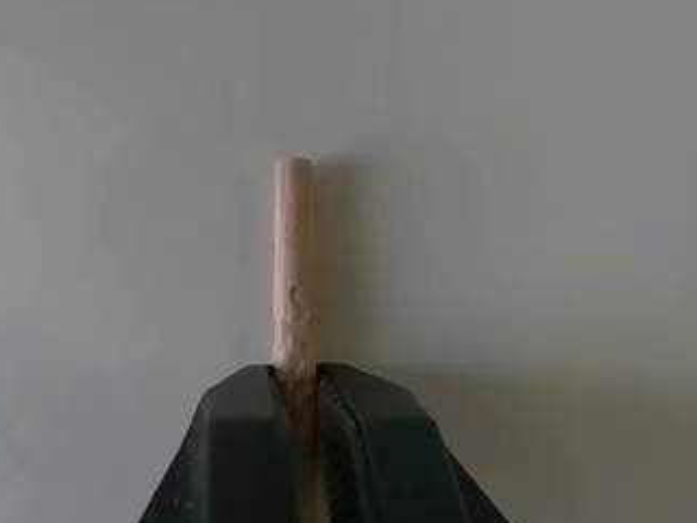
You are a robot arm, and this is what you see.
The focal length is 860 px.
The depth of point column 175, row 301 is 104 mm.
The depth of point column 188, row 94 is 110 mm.
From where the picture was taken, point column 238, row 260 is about 106 mm away.
